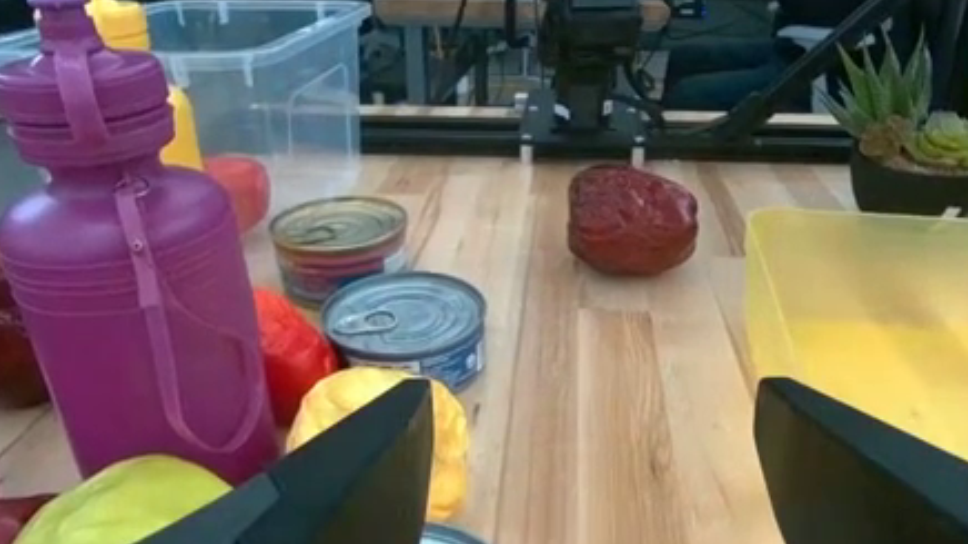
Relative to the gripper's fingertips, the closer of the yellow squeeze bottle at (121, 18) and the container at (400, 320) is the container.
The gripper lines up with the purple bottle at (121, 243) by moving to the left.
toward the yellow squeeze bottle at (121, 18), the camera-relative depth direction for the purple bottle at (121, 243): farther
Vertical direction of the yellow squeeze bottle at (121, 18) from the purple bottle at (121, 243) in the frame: up
